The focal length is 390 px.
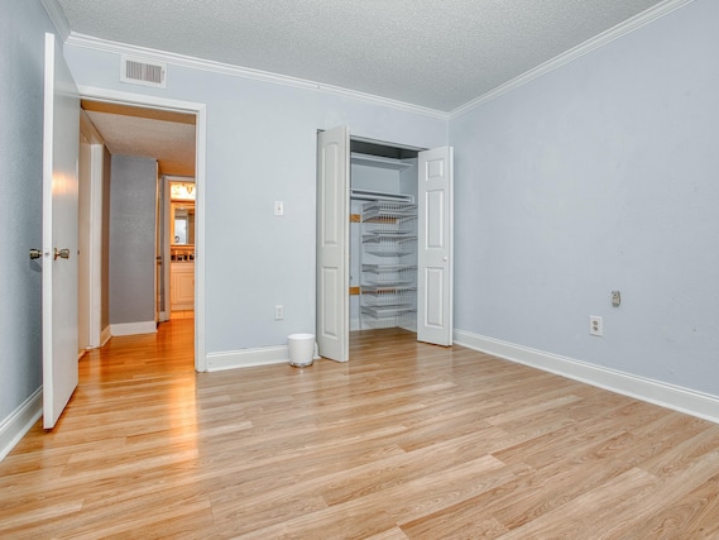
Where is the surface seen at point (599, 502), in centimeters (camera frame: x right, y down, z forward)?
(89, 86, 140)

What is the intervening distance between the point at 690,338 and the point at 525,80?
7.70 ft

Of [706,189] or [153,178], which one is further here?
[153,178]

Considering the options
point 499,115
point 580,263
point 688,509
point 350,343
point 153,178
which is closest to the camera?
point 688,509

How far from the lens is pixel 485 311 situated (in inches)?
146

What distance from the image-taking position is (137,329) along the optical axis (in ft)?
16.4

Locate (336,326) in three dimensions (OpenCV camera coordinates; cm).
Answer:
(-19, 50, 339)

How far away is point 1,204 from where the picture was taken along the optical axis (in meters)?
1.87

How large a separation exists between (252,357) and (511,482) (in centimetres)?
233

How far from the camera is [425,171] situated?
4.08 metres

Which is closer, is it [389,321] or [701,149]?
[701,149]

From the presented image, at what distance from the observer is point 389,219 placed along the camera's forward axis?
17.1 ft

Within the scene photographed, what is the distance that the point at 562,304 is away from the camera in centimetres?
298

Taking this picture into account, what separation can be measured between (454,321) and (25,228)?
3515mm

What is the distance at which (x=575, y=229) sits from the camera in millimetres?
2886

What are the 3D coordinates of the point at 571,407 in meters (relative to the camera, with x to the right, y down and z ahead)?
(1.29, 0.83, 2.30)

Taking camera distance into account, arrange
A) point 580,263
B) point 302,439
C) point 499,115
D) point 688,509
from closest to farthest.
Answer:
point 688,509 < point 302,439 < point 580,263 < point 499,115

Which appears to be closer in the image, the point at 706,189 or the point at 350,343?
the point at 706,189

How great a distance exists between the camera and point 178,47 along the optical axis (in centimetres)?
293

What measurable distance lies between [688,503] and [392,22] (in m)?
2.92

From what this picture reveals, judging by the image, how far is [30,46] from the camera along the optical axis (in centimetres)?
219

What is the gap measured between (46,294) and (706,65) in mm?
3752

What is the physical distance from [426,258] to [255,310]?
183 cm
